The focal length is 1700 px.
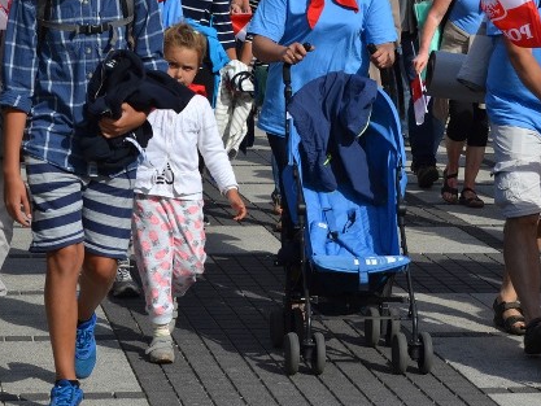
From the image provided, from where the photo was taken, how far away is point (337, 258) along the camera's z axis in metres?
6.88

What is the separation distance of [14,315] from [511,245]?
7.45ft

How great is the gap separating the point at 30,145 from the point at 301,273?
1490 mm

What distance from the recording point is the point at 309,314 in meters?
6.91

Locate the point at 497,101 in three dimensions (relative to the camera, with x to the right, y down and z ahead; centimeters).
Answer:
(98, -44, 734)

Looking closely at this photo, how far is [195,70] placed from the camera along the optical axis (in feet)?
25.1

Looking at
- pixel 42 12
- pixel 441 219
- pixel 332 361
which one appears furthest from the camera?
pixel 441 219

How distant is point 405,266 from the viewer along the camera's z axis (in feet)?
22.8

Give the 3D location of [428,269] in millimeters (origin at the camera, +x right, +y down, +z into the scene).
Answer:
(856, 359, 9196)

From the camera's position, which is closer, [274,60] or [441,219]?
[274,60]

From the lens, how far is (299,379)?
6.77 metres

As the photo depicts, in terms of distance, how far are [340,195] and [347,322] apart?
769 mm

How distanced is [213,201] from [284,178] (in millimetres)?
4150

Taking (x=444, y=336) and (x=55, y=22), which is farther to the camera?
(x=444, y=336)

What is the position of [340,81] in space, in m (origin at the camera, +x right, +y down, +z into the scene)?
(0.30, -0.52, 7.29)

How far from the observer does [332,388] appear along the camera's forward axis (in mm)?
6630

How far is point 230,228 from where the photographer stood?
1036cm

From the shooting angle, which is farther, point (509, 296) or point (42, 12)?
point (509, 296)

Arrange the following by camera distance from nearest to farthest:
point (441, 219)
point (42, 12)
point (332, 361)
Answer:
point (42, 12), point (332, 361), point (441, 219)

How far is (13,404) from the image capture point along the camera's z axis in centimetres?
631

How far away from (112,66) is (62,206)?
20.2 inches

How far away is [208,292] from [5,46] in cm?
275

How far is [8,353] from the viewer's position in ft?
23.2
